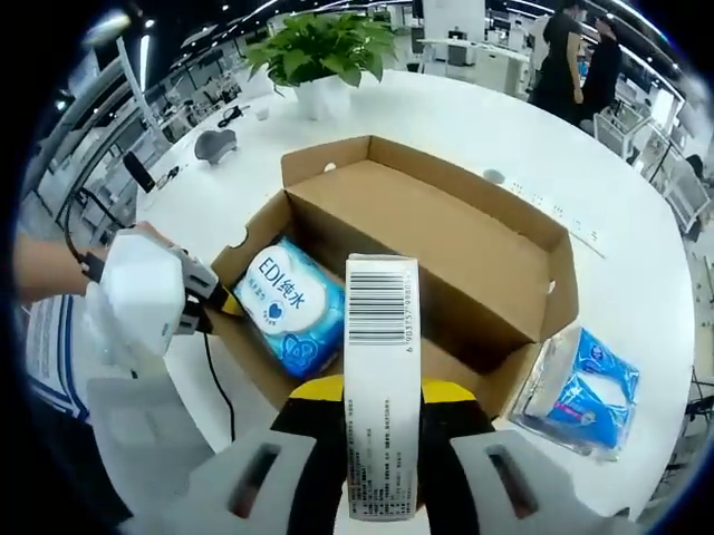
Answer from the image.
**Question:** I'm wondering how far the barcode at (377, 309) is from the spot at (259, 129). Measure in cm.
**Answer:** 75.9 centimeters

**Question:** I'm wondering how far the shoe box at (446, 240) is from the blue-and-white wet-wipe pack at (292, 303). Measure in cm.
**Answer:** 15.1 centimeters

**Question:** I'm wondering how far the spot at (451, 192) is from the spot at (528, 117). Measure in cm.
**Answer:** 54.6 centimeters

